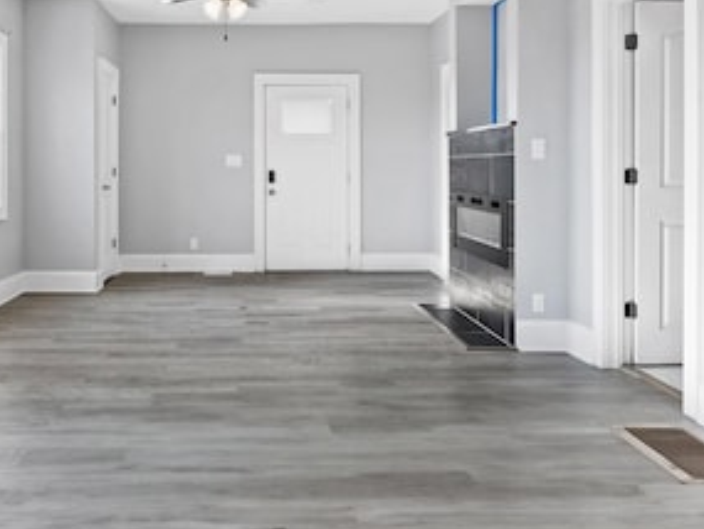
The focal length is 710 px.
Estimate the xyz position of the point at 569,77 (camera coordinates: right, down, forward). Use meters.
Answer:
(1.31, -1.16, 4.49)

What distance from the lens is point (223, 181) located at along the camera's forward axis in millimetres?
7647

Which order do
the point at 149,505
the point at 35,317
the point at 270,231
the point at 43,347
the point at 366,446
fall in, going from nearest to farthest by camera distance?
1. the point at 149,505
2. the point at 366,446
3. the point at 43,347
4. the point at 35,317
5. the point at 270,231

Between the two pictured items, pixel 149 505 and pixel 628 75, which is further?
pixel 628 75

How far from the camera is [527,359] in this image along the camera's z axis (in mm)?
4534

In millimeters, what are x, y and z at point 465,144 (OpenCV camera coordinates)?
(841, -935, 5547)

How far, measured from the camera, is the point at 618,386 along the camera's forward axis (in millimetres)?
4051

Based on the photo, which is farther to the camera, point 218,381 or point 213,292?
point 213,292

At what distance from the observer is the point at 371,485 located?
2.68 m

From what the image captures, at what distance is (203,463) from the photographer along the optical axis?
2.79 meters

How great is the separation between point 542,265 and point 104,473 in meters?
3.03

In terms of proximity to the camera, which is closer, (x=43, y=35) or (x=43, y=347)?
(x=43, y=347)

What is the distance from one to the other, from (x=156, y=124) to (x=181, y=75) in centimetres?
60

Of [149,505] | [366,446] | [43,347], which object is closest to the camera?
[149,505]

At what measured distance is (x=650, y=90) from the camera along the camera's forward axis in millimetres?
4132

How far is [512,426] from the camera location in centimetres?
337

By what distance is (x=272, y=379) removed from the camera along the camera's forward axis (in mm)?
3910

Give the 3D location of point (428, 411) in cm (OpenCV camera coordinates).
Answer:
(33, 65, 350)

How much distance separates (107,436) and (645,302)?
3.03 meters

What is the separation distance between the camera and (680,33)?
4.08 metres

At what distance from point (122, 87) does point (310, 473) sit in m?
5.72

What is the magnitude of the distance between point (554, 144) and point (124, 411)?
2.99m

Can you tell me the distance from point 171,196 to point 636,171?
4889 mm
